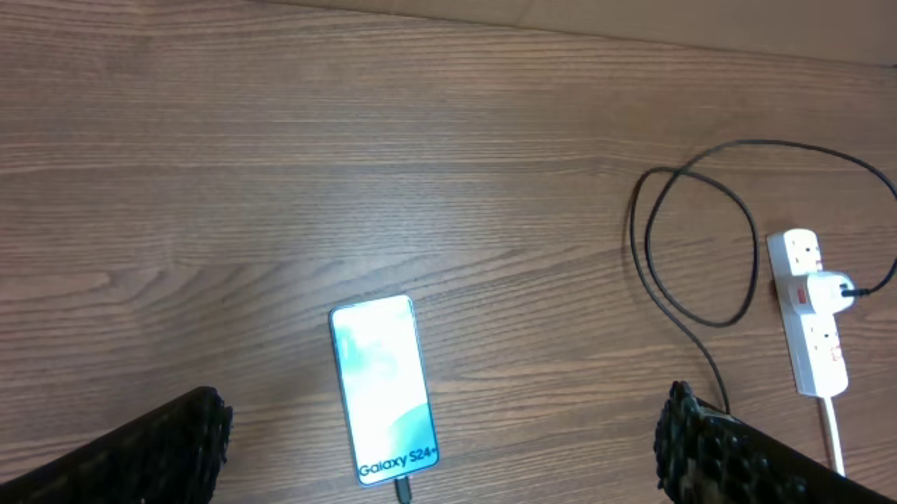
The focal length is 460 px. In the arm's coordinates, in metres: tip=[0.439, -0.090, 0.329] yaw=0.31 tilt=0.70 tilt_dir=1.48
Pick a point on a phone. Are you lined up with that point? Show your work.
Phone: pixel (381, 385)
Going straight down, the gripper lands at: (330, 350)
Gap right in the image ≈ 0.046 m
Gap up in the image ≈ -0.031 m
Image right, in the arm's axes = (cos(yaw), sin(yaw)) = (cos(0.31), sin(0.31)) = (0.952, 0.305)
Image up, in the arm's axes = (-sin(yaw), cos(yaw)) = (-0.305, 0.952)
Move = gap right × image right + gap up × image up = 0.046 × (0.952, 0.305) + (-0.031) × (-0.305, 0.952) = (0.053, -0.015) m
Goal = tip + move = (0.439, -0.090) + (0.053, -0.015) = (0.492, -0.105) m
Length of the move = √(0.053² + (-0.015)²) = 0.055 m
Lined up (within 0.02 m)? 0.055 ≥ 0.02, so no
